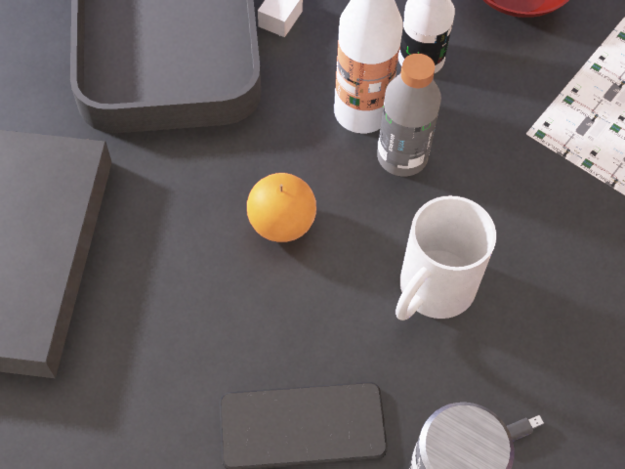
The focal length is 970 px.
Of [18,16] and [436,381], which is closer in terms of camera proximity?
[436,381]

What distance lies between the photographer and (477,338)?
91.5 cm

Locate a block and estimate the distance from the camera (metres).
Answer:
(279, 15), 1.069 metres

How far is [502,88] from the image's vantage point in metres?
1.06

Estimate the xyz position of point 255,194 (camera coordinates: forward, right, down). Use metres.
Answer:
(0.925, -0.055, -0.038)

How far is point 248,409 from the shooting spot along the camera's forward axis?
0.87m

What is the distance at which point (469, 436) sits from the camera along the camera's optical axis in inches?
29.76

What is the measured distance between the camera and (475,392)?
0.89 m

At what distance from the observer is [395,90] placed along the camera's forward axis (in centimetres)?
90.8

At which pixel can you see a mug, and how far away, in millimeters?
(449,244), 942 millimeters

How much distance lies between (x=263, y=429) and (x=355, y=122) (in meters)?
0.34

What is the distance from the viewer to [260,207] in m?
0.92

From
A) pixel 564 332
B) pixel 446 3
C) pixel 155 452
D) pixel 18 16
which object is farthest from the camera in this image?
pixel 18 16

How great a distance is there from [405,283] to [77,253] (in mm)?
311

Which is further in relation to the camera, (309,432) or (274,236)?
(274,236)

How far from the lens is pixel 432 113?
916 millimetres

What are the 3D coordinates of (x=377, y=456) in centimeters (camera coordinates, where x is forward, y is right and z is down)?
(85.1, 5.7, 19.5)

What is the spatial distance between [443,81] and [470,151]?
0.310 ft

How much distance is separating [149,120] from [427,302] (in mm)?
347
